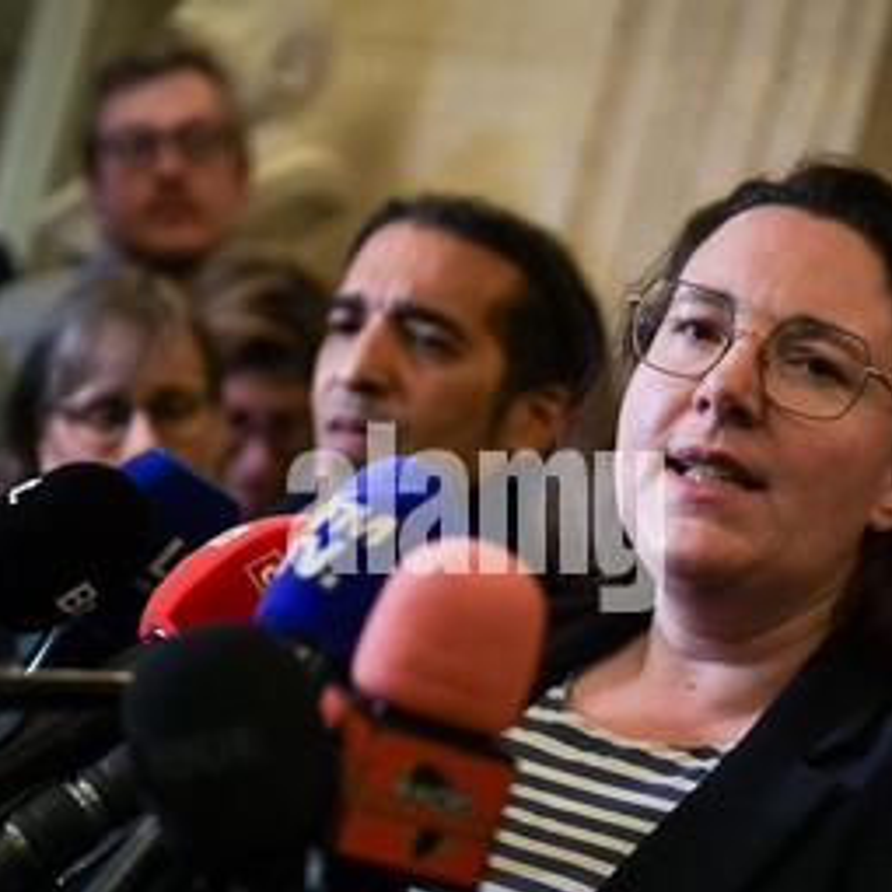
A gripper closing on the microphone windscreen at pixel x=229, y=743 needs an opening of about 0.3 ft.
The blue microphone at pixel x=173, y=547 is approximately 0.2 ft in width.
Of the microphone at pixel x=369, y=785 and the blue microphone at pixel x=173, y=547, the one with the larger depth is the blue microphone.
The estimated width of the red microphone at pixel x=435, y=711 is 0.3 ft.
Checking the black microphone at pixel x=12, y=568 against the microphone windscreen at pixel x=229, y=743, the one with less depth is the microphone windscreen.
